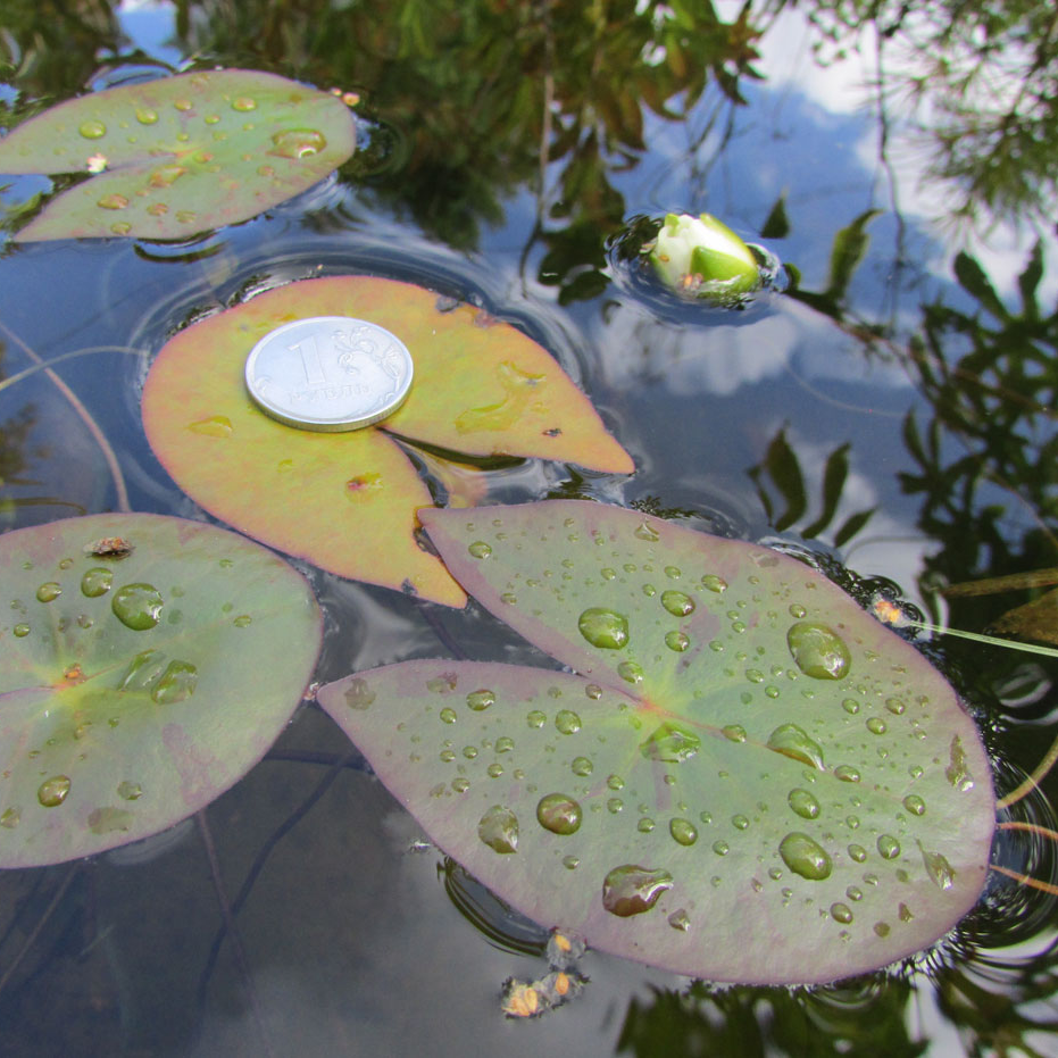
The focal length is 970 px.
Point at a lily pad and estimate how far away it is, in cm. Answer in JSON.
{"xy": [684, 751], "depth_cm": 9.2}
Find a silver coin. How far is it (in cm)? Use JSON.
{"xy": [330, 374], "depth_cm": 12.1}
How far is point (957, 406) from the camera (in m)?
0.131
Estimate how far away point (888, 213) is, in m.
0.157
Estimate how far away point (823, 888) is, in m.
0.085
